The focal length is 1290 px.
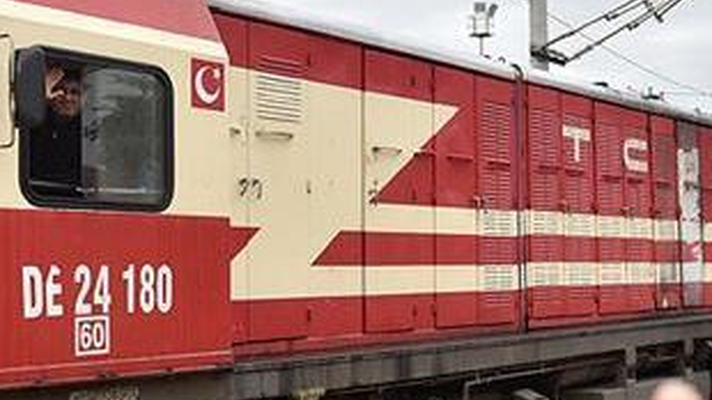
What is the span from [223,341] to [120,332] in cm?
79

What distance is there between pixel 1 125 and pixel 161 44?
1126mm

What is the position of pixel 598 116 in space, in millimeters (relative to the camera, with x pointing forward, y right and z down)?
(11600, 2162, -746)

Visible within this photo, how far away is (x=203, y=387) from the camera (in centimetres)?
660

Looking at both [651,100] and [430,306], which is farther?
[651,100]

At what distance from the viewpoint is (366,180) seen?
28.2 ft

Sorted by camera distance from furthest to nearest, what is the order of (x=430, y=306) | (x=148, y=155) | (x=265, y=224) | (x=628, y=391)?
(x=628, y=391), (x=430, y=306), (x=265, y=224), (x=148, y=155)

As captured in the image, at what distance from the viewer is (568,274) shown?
430 inches

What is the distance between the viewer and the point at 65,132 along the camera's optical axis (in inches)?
232

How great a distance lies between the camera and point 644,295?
1230cm

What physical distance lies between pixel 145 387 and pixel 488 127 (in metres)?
4.52

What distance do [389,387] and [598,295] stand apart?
3489 mm

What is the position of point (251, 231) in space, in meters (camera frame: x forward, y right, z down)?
(7.49, -0.61, 0.18)

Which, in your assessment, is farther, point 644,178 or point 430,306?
point 644,178

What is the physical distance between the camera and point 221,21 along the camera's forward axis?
24.2 feet

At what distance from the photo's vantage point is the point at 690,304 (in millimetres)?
13087

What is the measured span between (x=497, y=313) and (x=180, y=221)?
4087 millimetres

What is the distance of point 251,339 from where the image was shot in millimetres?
7483

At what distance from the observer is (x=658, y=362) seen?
12201 mm

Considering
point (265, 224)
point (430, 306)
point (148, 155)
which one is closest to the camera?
point (148, 155)

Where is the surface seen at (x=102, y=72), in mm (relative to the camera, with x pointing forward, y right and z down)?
(6093, -1202, -603)

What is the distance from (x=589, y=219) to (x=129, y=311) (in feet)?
19.9

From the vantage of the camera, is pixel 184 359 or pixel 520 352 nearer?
pixel 184 359
